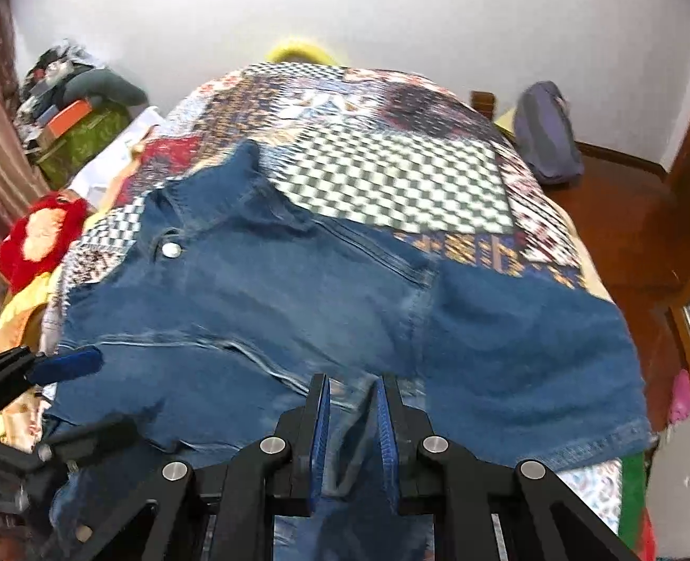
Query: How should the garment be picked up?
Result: Pinch a fold of fabric and lift gently
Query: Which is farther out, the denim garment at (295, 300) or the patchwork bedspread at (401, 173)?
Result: the patchwork bedspread
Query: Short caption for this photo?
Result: Robot gripper over clothing on a bed
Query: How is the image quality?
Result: The room is evenly lit, but the picture is a little soft and lacks fine detail.
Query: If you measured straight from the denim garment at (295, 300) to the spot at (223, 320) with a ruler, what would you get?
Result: 69mm
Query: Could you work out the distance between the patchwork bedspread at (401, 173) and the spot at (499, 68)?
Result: 1256mm
